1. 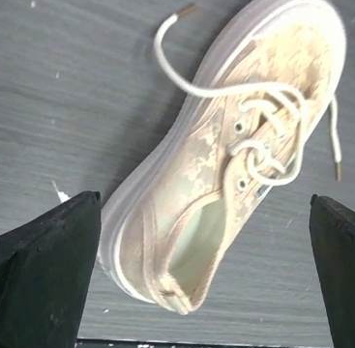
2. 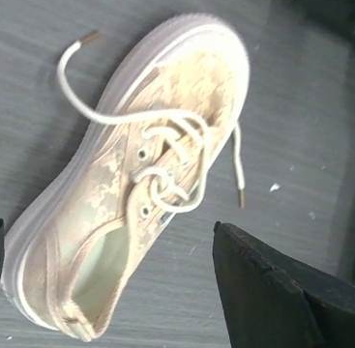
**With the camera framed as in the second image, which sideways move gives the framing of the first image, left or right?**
left

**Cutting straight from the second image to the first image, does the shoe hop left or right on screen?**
right

